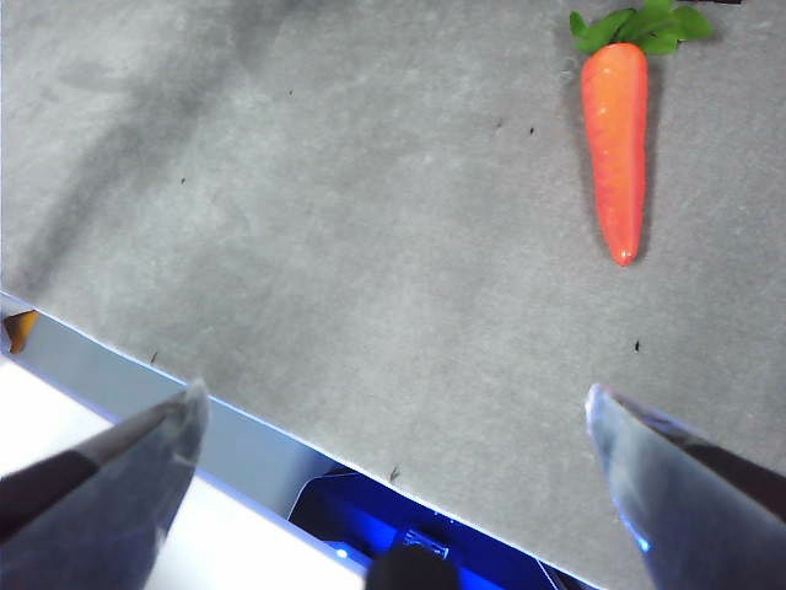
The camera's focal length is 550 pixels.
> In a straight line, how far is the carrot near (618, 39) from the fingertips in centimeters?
32.0 cm
